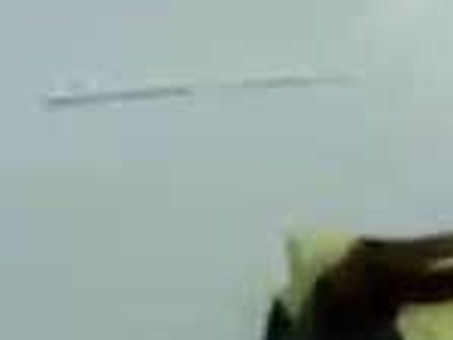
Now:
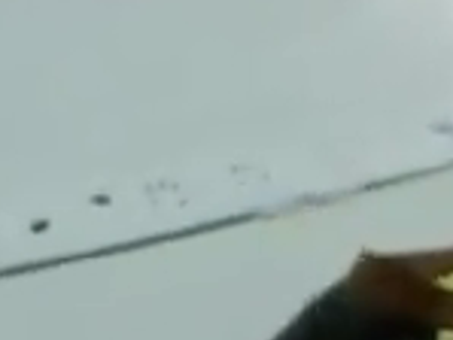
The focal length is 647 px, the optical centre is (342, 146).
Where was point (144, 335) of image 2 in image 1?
[120, 129]
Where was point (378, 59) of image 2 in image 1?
[294, 29]
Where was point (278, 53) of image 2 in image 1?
[232, 21]
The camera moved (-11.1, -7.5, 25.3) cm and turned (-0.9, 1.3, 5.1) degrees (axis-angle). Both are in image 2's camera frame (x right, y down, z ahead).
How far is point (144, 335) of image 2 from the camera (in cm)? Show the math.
Match in image 1: (120, 129)
Lens distortion: too large to triangulate
Estimated depth ≈ 22.5 cm
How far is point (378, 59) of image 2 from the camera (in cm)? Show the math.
Match in image 1: (294, 29)
Lens distortion: small
Without the rotation = (294, 29) rotated by (0.9, -1.3, -5.1) degrees = (268, 24)
Shift in x = 268 - 378 = -110 px
Pixels from centre = 268 - 342 = -74 px
Depth = (focal length × move right - pixels from centre × move ahead) / shift = (647 × (-11.1) - (-74) × 25.3) / (-110) = (-7181.7 - (-1872.2)) / (-110) = -5309.5 / (-110) = 48.3 cm
